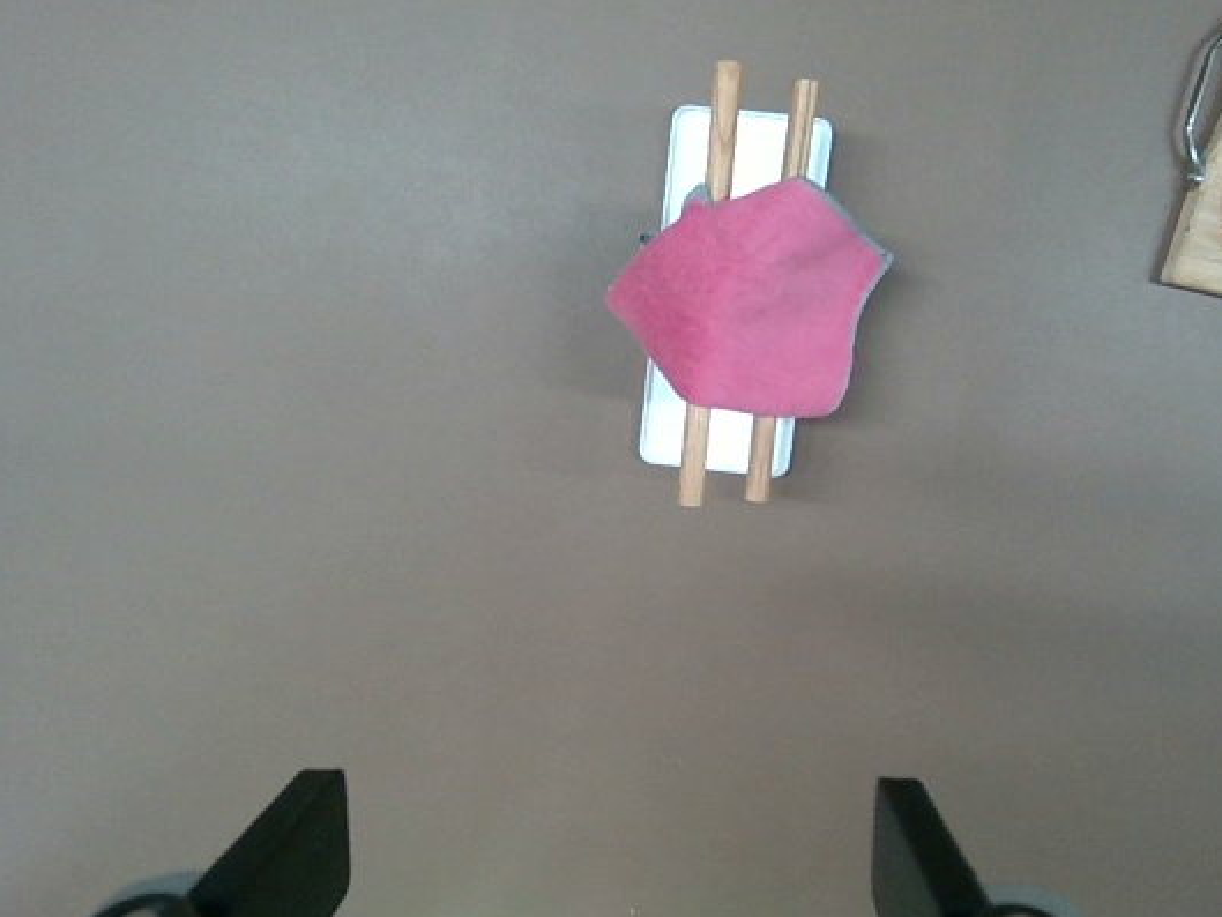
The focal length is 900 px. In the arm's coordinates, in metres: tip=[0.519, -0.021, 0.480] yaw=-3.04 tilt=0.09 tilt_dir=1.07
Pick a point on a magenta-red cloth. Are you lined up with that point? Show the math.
Magenta-red cloth: at (742, 299)
Spot straight below the gripper: (685, 493)
Error right in the picture ~ 0.033 m
Error up in the picture ~ 0.109 m
Picture right, in the arm's axes = (cos(yaw), sin(yaw)) = (cos(-3.04), sin(-3.04)) = (-0.995, -0.101)
Picture up, in the arm's axes = (-sin(yaw), cos(yaw)) = (0.101, -0.995)
Move = error right * picture right + error up * picture up = 0.033 * (-0.995, -0.101) + 0.109 * (0.101, -0.995) = (-0.022, -0.112) m
Goal = tip + move = (0.519, -0.021) + (-0.022, -0.112) = (0.497, -0.133) m
Length of the move = sqrt((-0.022)**2 + (-0.112)**2) = 0.114 m
Lined up (within 0.02 m)? 0.114 >= 0.02, so no
